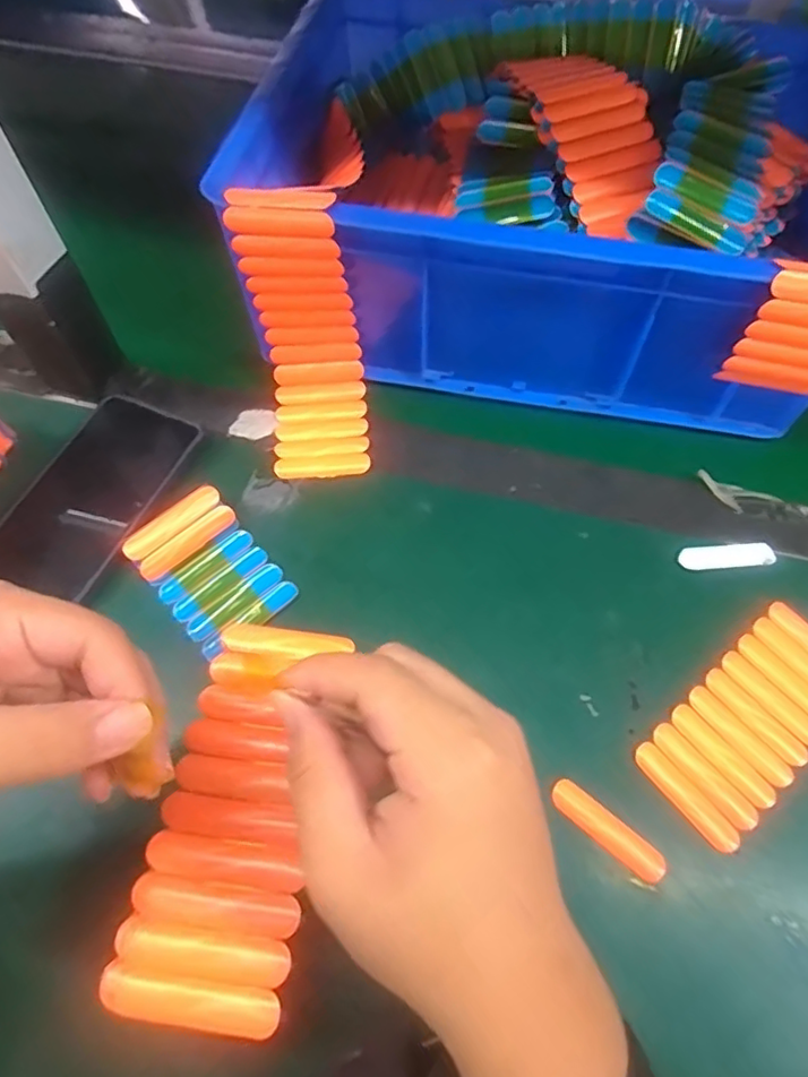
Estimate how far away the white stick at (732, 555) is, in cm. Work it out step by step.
Edges: (677, 561), (776, 554)
True size: about 6.3 cm
Size in the image = sqrt((776 - 677)^2 + (561 - 554)^2) = 99 px
Focal length: about 650 px
Depth = focal length * true size / size in the image = 650 * 6.3 / 99 = 41.4 cm
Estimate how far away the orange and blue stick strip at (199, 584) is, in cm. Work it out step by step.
Edges: (169, 506), (261, 625)
True size: about 9.2 cm
Size in the image = sqrt((261 - 169)^2 + (625 - 506)^2) = 150 px
Depth = focal length * true size / size in the image = 650 * 9.2 / 150 = 39.9 cm
